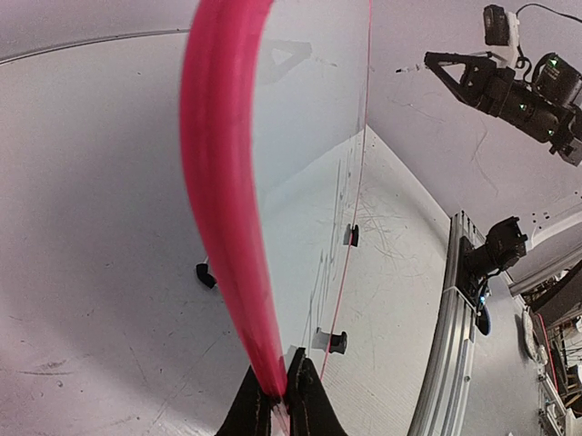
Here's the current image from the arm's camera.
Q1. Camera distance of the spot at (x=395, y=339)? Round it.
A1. It's about 38 centimeters away.

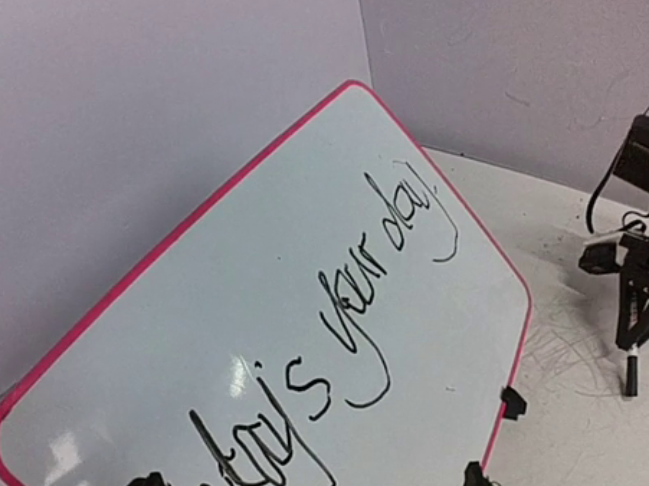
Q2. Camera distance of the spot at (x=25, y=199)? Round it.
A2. It's about 53 centimeters away.

